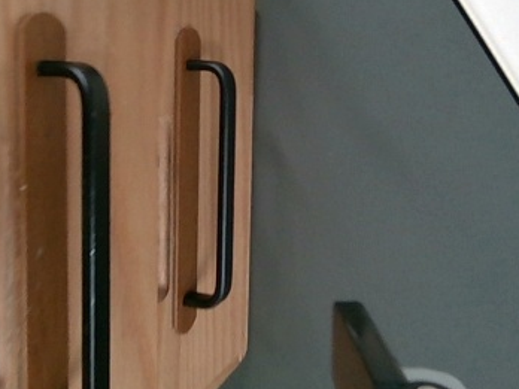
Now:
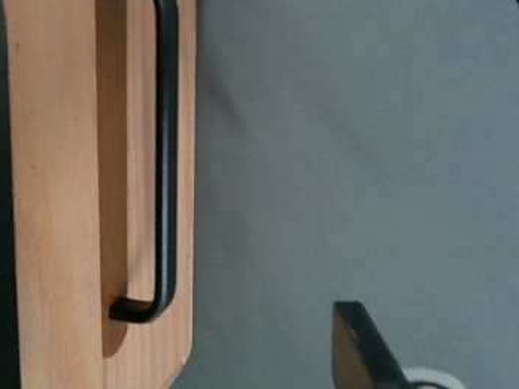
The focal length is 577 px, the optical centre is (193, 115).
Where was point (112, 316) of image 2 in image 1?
[185, 303]
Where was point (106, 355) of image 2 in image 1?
[179, 332]
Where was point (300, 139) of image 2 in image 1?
[334, 179]
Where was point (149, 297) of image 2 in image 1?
[212, 291]
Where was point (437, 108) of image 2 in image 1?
[441, 156]
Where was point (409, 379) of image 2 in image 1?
on the gripper
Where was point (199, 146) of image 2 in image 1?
[254, 183]
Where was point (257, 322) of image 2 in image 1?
[300, 328]
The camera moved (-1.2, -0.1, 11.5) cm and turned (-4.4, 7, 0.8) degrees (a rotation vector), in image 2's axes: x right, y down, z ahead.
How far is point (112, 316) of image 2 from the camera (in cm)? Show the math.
Match in image 1: (185, 303)
Lens distortion: small
With the camera's turn undone = (185, 303) rotated by (4.4, -7, -0.8) degrees = (117, 257)
Disparity in y = 257 - 316 = -59 px
Pixels from centre = 257 - 115 = 142 px
Depth = (focal length * move down - pixels from centre * move ahead) / disparity = (577 * (-0.1) - 142 * 11.5) / (-59) = (-57.7 - 1633) / (-59) = -1690.7 / (-59) = 28.7 cm
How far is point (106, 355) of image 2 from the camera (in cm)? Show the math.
Match in image 1: (179, 332)
Lens distortion: small
With the camera's turn undone = (179, 332) rotated by (4.4, -7, -0.8) degrees = (112, 285)
Disparity in y = 285 - 355 = -70 px
Pixels from centre = 285 - 115 = 170 px
Depth = (focal length * move down - pixels from centre * move ahead) / disparity = (577 * (-0.1) - 170 * 11.5) / (-70) = (-57.7 - 1955) / (-70) = -2012.7 / (-70) = 28.8 cm
